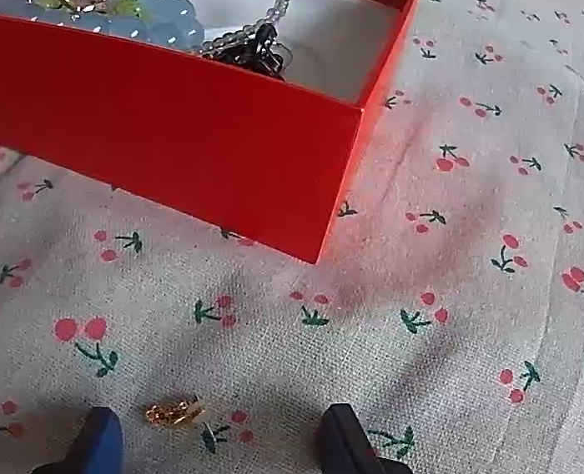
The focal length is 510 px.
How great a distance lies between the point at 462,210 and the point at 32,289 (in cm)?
13.6

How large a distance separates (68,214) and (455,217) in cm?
12.2

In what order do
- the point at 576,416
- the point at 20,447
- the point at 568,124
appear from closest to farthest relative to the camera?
the point at 20,447 < the point at 576,416 < the point at 568,124

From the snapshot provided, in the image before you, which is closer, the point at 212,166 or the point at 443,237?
the point at 212,166

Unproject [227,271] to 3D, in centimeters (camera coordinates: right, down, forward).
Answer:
(-1.7, 0.9, 13.8)

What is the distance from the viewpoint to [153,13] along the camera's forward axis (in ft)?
0.490

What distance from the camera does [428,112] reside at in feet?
0.654

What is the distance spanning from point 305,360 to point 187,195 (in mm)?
58

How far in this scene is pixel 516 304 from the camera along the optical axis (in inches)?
5.58

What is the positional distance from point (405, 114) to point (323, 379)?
11.9 cm

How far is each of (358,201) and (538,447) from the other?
3.65 inches

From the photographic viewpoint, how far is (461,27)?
0.755 feet

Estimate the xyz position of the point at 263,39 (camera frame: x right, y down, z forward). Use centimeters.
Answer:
(-0.6, -5.1, 12.6)

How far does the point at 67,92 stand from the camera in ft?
0.431

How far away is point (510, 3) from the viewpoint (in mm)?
277

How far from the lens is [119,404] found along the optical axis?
0.113 m

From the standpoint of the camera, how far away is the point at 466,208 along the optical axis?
167mm

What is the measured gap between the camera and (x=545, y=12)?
28.1 cm

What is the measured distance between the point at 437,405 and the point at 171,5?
14.1 cm

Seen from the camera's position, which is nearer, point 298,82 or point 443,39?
point 298,82

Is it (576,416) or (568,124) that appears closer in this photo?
(576,416)

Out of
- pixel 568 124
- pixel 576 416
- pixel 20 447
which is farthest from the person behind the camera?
pixel 568 124

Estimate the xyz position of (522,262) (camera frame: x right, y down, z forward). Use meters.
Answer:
(0.074, 0.007, 0.154)
